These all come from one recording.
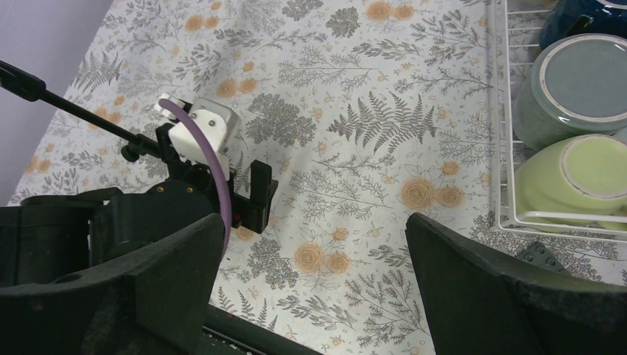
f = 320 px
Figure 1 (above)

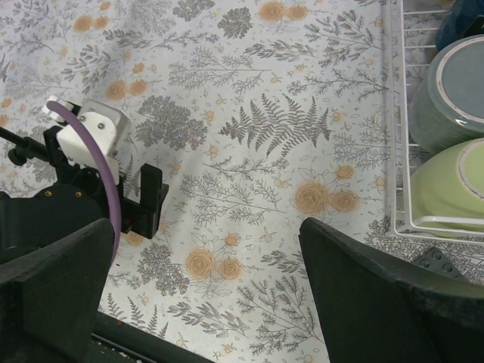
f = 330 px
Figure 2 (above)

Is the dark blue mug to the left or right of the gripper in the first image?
right
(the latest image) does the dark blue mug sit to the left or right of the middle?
right
